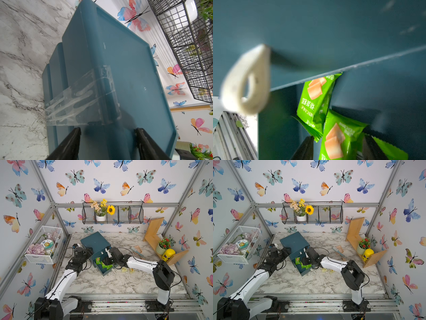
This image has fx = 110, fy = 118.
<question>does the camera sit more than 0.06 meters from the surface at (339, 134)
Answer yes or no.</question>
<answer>yes</answer>
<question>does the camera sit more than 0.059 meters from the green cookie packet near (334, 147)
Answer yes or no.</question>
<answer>yes</answer>
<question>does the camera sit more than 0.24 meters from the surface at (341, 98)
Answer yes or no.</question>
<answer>no</answer>
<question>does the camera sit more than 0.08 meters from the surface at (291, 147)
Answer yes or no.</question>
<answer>yes</answer>
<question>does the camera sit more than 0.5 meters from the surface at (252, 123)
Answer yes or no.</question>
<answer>no</answer>
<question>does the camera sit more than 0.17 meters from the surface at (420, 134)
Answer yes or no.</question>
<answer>no</answer>
